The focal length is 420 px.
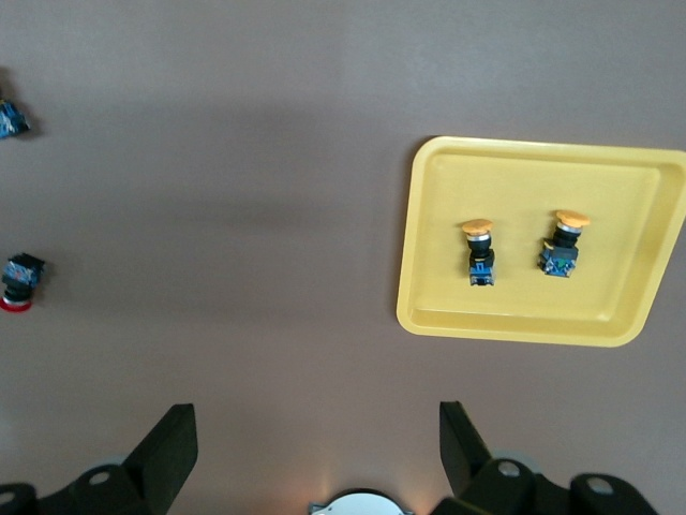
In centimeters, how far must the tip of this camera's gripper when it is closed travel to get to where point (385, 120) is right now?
40.2

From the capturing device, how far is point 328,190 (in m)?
0.527

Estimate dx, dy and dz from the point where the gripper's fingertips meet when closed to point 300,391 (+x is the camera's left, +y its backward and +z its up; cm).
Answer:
(5.9, -48.3, -14.6)

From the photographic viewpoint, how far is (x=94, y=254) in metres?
0.573

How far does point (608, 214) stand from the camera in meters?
0.523

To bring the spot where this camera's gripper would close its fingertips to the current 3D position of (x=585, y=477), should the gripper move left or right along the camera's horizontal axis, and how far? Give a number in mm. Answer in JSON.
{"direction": "right", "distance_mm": 68}

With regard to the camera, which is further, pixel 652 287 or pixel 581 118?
pixel 652 287

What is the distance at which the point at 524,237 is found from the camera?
540 millimetres

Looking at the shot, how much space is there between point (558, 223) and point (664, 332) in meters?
0.248

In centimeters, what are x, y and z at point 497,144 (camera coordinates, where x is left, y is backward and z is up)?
(-17.7, -48.0, 13.4)

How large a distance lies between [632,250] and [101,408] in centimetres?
83.2

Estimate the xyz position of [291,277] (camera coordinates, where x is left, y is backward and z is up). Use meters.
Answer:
(0.075, -0.575, -0.025)

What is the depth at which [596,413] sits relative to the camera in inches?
25.21

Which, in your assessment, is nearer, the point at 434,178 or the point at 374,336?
the point at 434,178

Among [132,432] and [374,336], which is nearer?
[374,336]

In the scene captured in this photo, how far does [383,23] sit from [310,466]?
67.2 centimetres

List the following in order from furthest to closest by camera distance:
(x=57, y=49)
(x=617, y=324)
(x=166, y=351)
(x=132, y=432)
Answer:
(x=132, y=432) → (x=166, y=351) → (x=617, y=324) → (x=57, y=49)

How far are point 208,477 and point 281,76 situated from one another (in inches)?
26.36

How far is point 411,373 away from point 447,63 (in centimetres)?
42.6

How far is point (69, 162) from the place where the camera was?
0.526 m

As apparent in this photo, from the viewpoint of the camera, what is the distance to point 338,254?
0.559m

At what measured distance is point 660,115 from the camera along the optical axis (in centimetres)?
47.6

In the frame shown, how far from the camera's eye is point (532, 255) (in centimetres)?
54.9

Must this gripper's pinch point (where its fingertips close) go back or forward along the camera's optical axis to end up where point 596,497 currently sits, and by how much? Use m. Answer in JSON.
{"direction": "back", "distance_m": 0.072}

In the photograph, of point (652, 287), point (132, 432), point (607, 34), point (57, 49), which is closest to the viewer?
point (607, 34)

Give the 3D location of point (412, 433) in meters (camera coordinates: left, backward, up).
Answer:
(-0.108, -0.670, -0.283)

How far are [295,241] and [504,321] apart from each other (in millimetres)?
309
